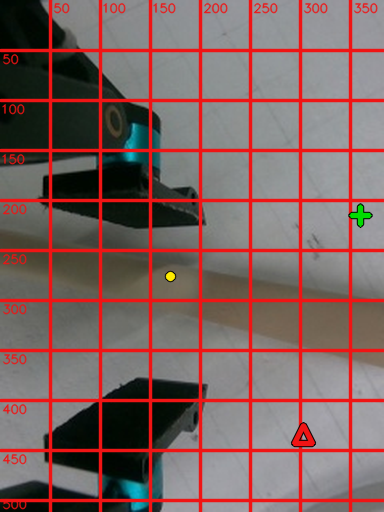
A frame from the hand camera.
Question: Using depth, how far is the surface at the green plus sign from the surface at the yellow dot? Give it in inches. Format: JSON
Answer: {"result_in": 3.0}

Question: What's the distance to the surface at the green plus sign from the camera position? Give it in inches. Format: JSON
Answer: {"result_in": 5.3}

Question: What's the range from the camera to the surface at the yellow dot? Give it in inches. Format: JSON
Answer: {"result_in": 4.7}

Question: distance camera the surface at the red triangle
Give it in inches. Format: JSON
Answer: {"result_in": 4.9}

